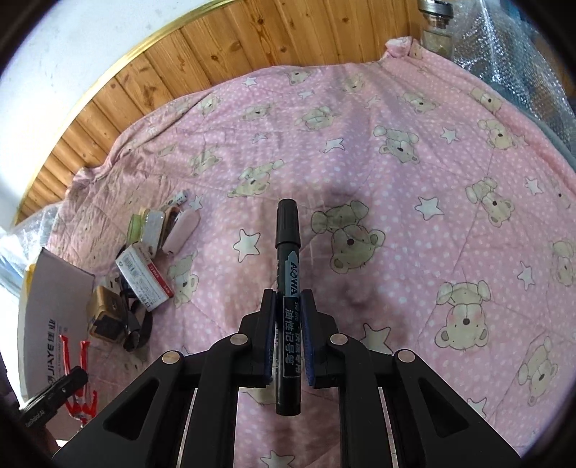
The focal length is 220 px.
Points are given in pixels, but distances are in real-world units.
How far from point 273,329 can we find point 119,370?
10.51 inches

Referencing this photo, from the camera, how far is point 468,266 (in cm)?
14.0

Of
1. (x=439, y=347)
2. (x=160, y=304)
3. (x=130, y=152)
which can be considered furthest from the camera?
(x=130, y=152)

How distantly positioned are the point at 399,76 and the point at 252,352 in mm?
440

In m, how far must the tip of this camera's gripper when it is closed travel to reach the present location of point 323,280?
0.053

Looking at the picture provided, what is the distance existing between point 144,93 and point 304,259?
0.508m

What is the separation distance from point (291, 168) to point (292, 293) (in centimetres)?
16.7

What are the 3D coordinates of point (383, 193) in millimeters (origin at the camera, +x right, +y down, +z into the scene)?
(92, -42, 189)

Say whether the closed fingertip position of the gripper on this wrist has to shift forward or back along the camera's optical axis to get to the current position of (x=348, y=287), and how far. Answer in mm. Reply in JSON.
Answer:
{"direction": "forward", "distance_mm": 35}

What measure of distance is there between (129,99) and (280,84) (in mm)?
355

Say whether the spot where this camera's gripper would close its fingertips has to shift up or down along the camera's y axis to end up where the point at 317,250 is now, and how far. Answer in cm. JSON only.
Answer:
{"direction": "up", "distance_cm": 2.7}

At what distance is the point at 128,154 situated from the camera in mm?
422

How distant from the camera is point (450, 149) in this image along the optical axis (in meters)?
0.193

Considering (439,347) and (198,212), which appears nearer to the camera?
(439,347)

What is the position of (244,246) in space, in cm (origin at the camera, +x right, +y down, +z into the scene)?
(-3.9, 0.7, 21.1)

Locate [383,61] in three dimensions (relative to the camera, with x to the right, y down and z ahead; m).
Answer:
(0.208, -0.374, 0.321)

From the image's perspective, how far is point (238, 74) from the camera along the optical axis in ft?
1.207

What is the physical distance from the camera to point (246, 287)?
191 mm

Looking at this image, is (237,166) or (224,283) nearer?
(224,283)

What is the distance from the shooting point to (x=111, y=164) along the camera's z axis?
17.38 inches

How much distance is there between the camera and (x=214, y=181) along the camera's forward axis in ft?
0.913

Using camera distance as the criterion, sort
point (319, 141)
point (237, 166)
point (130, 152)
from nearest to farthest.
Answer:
point (319, 141)
point (237, 166)
point (130, 152)

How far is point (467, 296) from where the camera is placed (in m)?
0.131

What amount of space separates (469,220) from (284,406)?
0.695 ft

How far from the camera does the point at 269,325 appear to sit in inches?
3.53

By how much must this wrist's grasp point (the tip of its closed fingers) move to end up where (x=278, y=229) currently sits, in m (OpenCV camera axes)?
(-0.005, -0.043, 0.014)

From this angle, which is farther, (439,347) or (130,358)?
(130,358)
